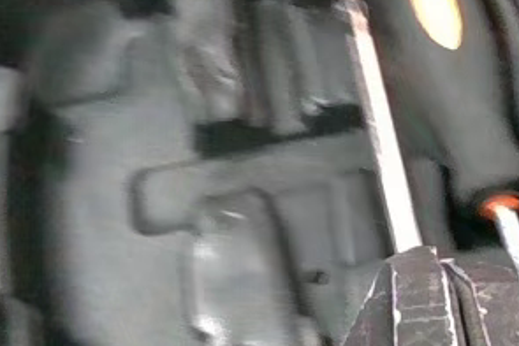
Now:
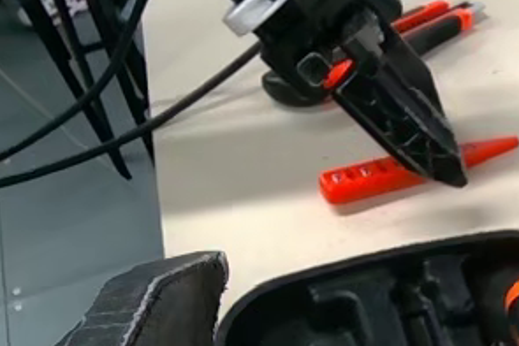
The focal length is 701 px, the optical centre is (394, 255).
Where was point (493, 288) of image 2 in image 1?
out of view
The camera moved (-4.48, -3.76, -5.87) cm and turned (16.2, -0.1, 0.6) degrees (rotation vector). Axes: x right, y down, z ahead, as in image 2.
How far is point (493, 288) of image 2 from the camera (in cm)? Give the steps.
Same point in image 1: out of view, so can't triangulate
Estimated depth ~ 26.3 cm
